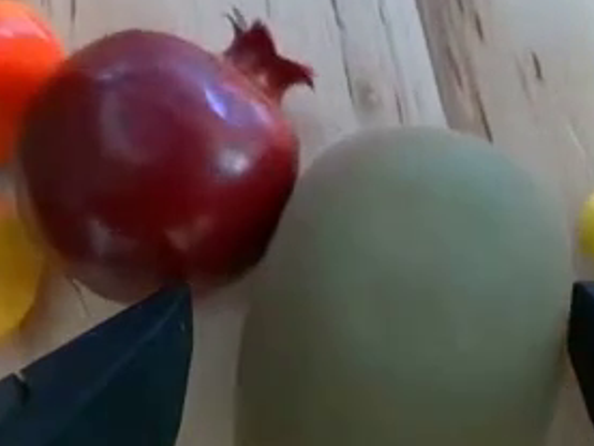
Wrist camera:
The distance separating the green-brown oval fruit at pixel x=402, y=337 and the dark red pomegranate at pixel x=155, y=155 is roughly 5 centimetres.
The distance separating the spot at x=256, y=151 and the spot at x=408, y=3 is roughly 6 centimetres.
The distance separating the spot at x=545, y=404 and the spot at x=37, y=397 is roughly 7 centimetres.
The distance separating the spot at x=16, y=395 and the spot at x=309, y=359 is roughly 4 centimetres.
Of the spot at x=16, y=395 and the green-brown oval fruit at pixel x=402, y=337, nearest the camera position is the spot at x=16, y=395.
